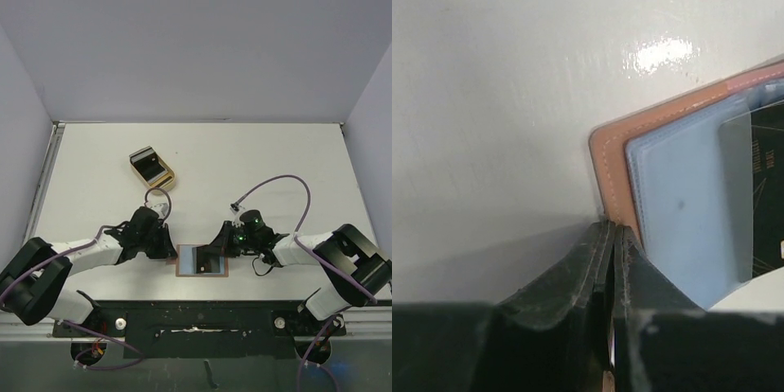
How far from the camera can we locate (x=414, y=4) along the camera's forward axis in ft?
0.333

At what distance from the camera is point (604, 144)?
13.5 centimetres

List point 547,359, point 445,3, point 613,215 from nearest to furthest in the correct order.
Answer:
1. point 547,359
2. point 445,3
3. point 613,215

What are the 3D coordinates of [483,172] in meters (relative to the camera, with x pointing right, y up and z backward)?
(-0.030, 0.007, -0.125)

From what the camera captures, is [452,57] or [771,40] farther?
[771,40]

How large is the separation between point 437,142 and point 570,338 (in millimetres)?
80

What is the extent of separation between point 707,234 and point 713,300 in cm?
3.7

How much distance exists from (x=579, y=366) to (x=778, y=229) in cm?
14.4

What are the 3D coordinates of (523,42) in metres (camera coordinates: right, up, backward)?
(-0.018, 0.042, -0.116)

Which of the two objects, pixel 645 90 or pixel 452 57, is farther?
pixel 645 90

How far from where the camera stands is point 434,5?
103mm

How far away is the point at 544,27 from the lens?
0.116m

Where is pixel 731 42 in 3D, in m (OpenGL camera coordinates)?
(0.053, 0.057, -0.146)

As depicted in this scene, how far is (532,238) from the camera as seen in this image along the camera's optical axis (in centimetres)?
14.1

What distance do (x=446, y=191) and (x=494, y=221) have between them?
0.018 meters

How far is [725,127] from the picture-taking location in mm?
149

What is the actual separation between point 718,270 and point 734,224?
0.89 inches

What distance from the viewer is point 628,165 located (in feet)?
0.462

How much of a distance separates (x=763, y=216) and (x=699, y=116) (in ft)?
0.195

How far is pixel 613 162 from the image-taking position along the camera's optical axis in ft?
0.457

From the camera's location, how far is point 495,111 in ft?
0.392

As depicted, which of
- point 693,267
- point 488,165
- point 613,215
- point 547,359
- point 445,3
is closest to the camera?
point 547,359
